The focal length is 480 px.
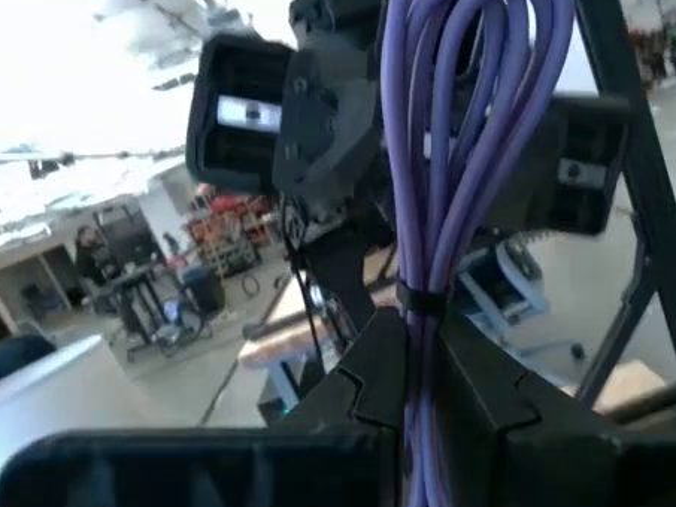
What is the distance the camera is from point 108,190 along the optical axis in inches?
195.63

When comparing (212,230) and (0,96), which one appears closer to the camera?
(0,96)

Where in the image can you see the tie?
(414,297)

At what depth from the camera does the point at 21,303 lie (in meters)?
4.69

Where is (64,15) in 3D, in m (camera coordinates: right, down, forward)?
(-2.011, -1.764, 3.737)

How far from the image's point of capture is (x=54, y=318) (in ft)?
15.84

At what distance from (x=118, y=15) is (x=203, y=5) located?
68.8 centimetres

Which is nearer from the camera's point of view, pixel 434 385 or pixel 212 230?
pixel 434 385

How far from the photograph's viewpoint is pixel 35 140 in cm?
445.6

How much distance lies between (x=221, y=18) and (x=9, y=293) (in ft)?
10.30

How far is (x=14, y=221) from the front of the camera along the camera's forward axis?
4.68 meters

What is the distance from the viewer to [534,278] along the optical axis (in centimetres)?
200.4

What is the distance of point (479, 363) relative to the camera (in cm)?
7.5

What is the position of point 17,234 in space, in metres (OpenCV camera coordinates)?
(-3.010, -0.177, 4.806)

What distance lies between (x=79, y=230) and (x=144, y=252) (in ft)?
2.05

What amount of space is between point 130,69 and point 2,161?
1.32 meters

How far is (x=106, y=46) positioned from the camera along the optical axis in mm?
4162

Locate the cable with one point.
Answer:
(460, 115)
